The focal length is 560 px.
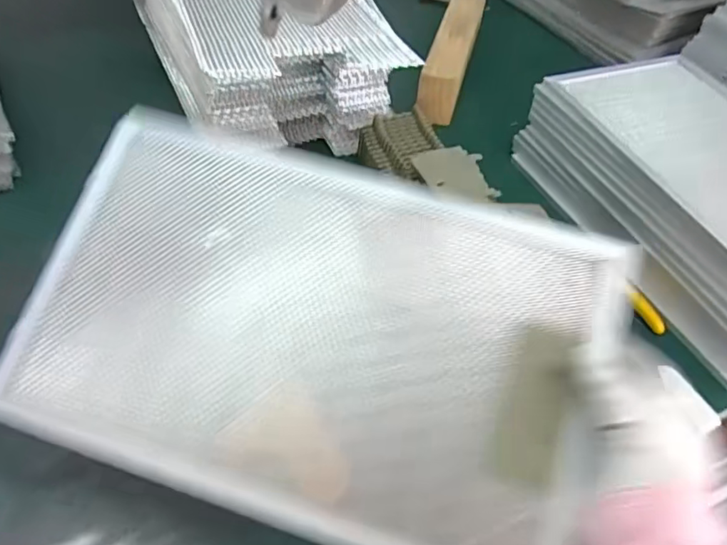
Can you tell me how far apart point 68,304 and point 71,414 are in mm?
67

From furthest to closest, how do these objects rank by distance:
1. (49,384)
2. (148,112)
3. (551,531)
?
(148,112) > (49,384) > (551,531)

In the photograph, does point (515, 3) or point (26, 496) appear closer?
point (26, 496)

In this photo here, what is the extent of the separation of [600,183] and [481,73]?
17.74 inches

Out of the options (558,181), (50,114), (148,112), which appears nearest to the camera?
(148,112)

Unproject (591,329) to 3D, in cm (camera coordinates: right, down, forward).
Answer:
(13.1, 3.3, 32.1)

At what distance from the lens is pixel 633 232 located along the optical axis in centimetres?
54.5

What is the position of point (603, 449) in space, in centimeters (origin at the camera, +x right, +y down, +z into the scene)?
(12.8, 9.4, 29.9)

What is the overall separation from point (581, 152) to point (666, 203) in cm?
10.8

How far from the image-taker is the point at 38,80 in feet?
2.475

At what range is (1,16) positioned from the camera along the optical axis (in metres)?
0.782

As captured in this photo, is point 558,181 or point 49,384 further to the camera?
point 558,181

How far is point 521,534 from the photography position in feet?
0.983

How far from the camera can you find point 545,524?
296mm

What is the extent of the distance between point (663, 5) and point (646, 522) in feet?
2.460

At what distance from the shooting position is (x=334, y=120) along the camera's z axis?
64.6 centimetres

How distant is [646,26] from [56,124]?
31.84 inches

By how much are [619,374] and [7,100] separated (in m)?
0.745

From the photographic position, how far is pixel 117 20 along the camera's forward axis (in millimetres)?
919

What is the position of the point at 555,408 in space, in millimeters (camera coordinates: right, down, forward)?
(104, 74, 305)

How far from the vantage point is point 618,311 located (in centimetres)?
32.3

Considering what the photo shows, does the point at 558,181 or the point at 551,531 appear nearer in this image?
the point at 551,531

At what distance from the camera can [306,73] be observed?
61.6 cm
